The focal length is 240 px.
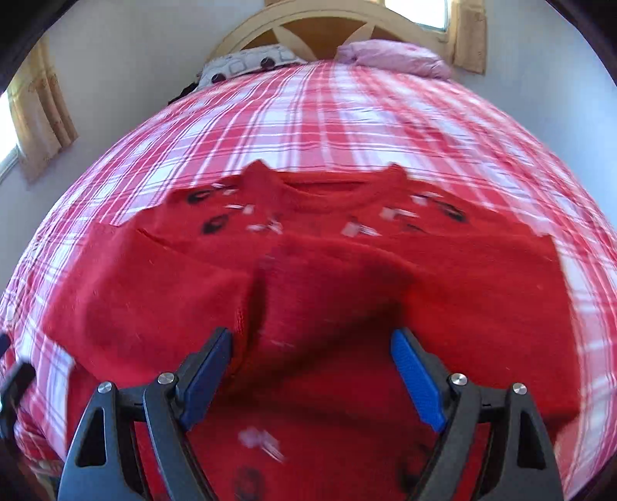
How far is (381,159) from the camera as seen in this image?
0.26m

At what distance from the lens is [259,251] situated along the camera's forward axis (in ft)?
0.53

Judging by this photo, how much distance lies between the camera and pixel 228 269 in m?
0.15

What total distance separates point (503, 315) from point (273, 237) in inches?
6.88

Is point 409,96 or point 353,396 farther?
point 409,96

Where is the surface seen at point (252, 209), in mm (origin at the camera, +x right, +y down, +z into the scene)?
(-52, -51, 206)

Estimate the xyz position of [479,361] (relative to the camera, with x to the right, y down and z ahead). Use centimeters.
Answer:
(9.3, 5.2, 9.9)

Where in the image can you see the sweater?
[308, 278]

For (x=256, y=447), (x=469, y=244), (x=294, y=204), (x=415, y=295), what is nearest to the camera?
(x=256, y=447)

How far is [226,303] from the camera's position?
0.13 meters

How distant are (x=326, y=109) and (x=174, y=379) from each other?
47.7 cm

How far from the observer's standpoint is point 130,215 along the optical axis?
23.9 centimetres

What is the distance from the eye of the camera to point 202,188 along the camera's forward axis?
9.29 inches

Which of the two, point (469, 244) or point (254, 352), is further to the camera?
point (469, 244)

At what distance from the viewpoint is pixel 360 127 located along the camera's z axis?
1.057 feet

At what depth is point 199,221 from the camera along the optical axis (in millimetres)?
204

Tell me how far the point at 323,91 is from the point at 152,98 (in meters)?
1.81

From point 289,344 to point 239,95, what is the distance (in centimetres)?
76.0
